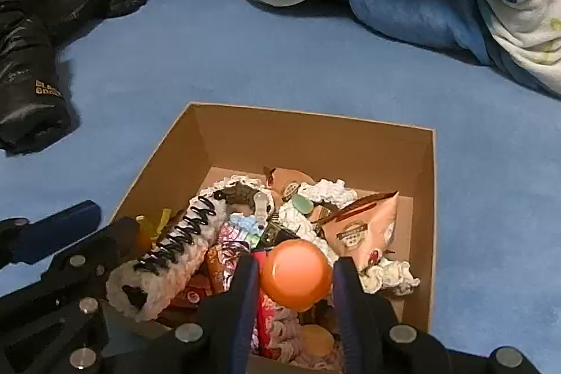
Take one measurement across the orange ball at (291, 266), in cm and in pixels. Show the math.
Physical size ≈ 2.6 cm
Edges: (281, 241), (308, 309)
Size in the image = sqrt((308 - 281)^2 + (309 - 241)^2) = 73 px
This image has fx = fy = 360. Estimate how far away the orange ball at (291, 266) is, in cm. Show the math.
Depth = focal length * physical size / size in the image = 360 * 2.6 / 73 = 12.8 cm
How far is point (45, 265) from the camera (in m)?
0.259
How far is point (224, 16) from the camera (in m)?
0.583
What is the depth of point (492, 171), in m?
0.316
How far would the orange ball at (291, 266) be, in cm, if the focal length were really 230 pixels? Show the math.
Depth = focal length * physical size / size in the image = 230 * 2.6 / 73 = 8.2 cm
